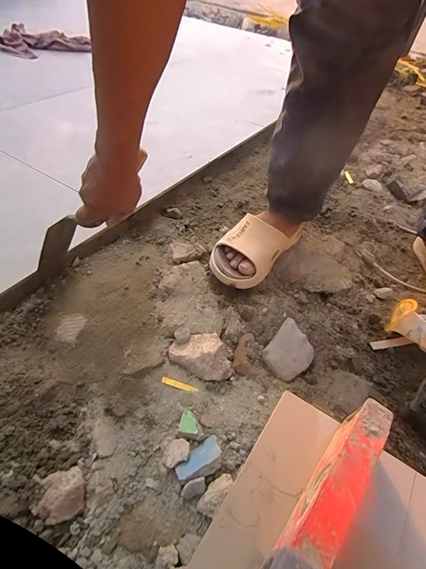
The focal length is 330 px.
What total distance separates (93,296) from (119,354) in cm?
11.0

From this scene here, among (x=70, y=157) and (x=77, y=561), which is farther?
(x=70, y=157)

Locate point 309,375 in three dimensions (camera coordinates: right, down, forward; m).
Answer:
(0.146, 0.138, 0.495)

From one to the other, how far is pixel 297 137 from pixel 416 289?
1.256 feet

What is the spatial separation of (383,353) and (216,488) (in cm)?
35.2

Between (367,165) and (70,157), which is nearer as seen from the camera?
(70,157)

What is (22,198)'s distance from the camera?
2.084 feet

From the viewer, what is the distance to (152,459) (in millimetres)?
409

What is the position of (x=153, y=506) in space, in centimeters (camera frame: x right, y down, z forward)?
(-6.8, 25.3, 37.1)

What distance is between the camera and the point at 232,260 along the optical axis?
59.0 centimetres

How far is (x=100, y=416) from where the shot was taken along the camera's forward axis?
43.8 cm

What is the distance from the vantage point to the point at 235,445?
41.5 centimetres

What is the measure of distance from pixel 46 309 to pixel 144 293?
6.01 inches

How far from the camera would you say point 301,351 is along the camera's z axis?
496mm

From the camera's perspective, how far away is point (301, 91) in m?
0.47

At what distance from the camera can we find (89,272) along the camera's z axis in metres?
0.57

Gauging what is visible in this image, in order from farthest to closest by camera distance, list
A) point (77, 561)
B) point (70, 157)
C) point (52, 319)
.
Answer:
1. point (70, 157)
2. point (52, 319)
3. point (77, 561)

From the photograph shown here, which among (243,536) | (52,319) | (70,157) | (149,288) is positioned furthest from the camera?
(70,157)

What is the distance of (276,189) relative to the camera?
1.919 feet

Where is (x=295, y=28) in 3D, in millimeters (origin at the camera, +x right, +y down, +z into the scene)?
(108, -332, 423)

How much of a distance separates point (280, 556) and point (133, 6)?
1.340 feet

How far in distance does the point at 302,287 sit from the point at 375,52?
36.7 cm
